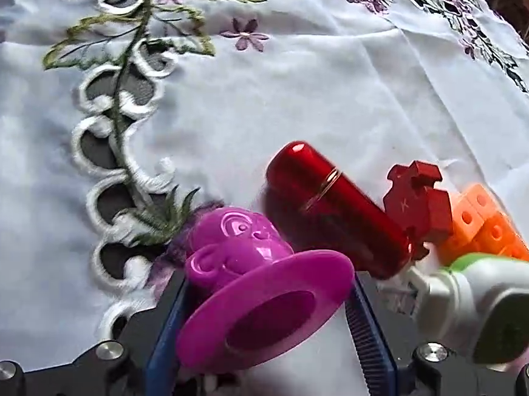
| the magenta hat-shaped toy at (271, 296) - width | 4 cm |
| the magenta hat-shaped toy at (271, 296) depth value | 9 cm |
